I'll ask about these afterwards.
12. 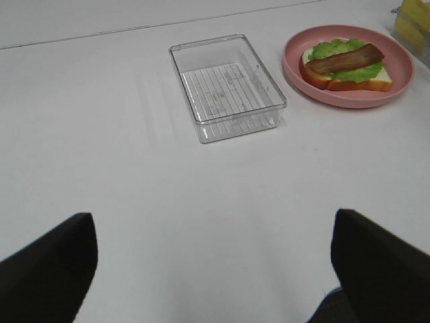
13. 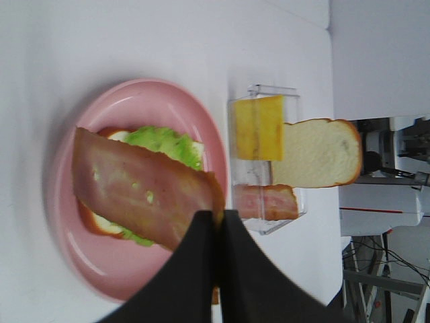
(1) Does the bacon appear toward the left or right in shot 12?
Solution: right
